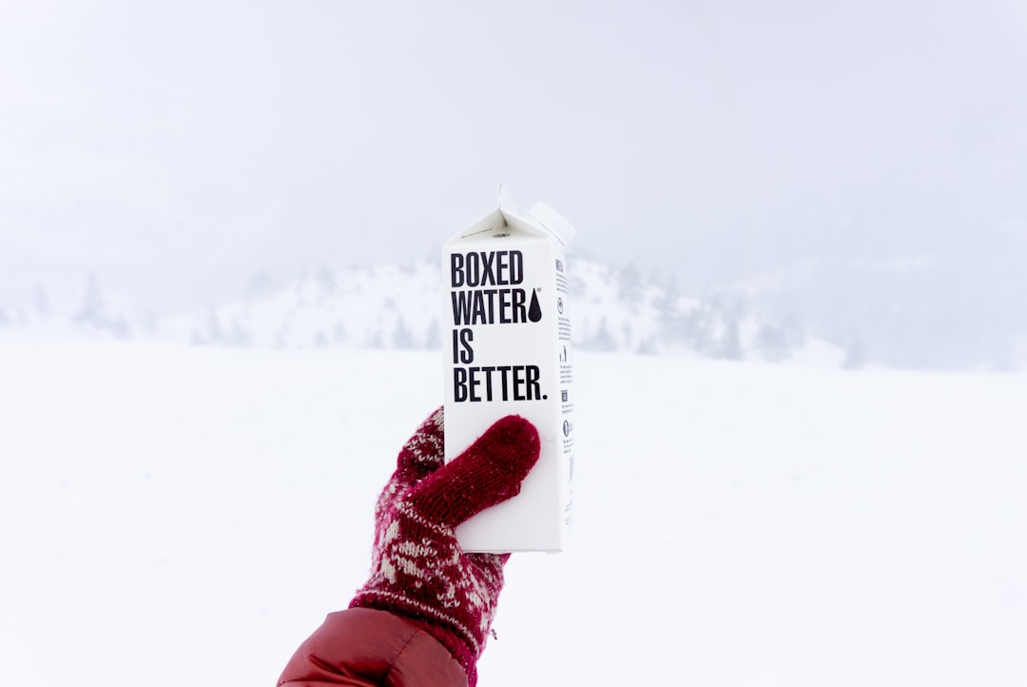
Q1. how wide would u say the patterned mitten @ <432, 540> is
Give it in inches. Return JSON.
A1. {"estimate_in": 3.5}

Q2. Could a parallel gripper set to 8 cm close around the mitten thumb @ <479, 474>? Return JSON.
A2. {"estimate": true}

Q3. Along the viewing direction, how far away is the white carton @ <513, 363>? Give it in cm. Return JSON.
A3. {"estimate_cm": 49.9}

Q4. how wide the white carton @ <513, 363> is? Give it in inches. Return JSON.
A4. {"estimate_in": 3.3}

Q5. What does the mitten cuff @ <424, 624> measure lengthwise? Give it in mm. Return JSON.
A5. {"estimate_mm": 85}

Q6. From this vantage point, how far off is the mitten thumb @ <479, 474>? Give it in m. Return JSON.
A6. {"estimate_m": 0.479}

